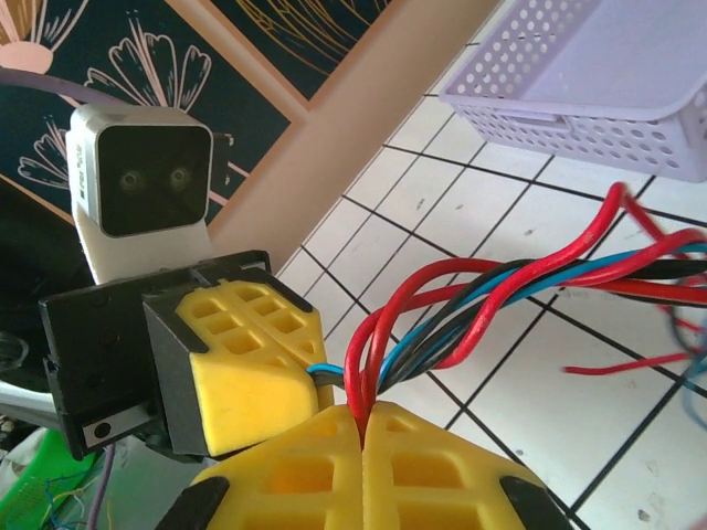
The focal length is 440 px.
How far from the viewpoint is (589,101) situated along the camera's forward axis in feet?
1.372

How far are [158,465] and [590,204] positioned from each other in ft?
1.966

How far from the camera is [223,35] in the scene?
60.5 centimetres

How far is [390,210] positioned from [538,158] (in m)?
0.192

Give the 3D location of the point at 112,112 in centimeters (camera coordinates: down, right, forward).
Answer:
(-5.3, -8.1, 14.6)

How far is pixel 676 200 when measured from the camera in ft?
1.010

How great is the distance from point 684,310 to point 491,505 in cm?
28.2

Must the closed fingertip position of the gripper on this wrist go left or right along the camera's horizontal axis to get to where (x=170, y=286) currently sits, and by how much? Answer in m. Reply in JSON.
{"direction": "left", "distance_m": 0.073}

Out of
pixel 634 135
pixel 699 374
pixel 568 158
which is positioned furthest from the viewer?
pixel 568 158

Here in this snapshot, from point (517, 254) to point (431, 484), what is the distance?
338mm

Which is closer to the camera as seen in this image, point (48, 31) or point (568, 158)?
point (568, 158)

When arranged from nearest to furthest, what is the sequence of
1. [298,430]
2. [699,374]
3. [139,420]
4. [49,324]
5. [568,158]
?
[298,430], [49,324], [139,420], [699,374], [568,158]

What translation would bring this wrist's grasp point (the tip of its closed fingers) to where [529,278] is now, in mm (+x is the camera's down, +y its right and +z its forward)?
(-32, 38, 5)

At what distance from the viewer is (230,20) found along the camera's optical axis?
60.2cm

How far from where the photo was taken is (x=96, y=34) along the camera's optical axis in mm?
544

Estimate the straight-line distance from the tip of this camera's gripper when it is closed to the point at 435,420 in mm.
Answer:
275

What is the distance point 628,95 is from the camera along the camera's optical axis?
15.30 inches

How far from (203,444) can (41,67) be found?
603 millimetres

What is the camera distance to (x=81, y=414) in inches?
6.32

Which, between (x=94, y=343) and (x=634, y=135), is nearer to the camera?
(x=94, y=343)

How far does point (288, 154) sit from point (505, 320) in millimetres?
469

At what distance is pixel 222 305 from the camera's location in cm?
15.5

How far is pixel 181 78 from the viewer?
0.601m

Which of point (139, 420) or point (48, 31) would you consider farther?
point (48, 31)

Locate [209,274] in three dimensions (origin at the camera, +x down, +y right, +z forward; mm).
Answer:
(2, -57, 173)

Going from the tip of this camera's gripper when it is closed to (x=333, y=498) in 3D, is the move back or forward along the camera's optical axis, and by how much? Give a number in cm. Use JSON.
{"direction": "back", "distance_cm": 3.4}

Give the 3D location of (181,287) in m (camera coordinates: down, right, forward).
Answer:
(0.007, -0.066, 0.167)
